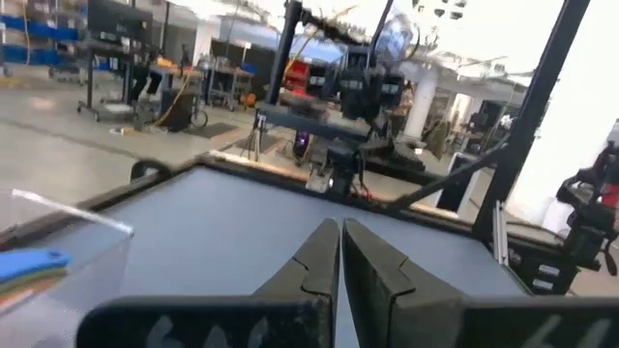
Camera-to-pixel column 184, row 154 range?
Maybe 11.3 ft.

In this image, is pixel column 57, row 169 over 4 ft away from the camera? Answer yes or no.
Yes

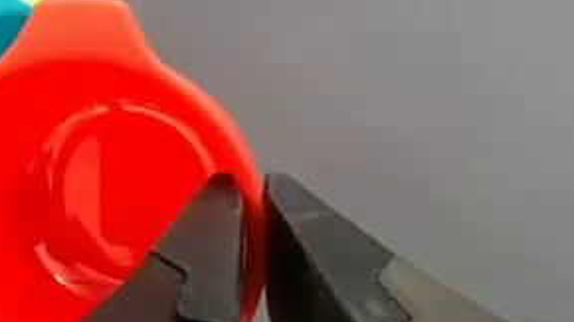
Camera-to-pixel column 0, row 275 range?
Maybe 0.4 ft.

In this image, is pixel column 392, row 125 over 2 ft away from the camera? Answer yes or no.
No

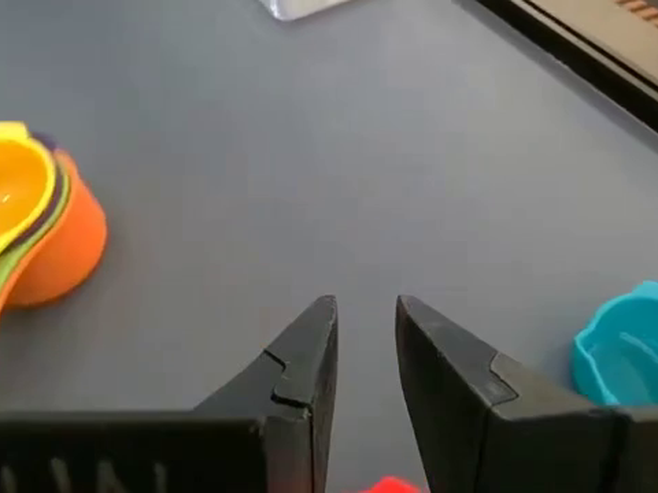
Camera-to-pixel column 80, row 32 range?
Maybe 1.4 ft.

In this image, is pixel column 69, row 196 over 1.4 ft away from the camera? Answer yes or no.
No

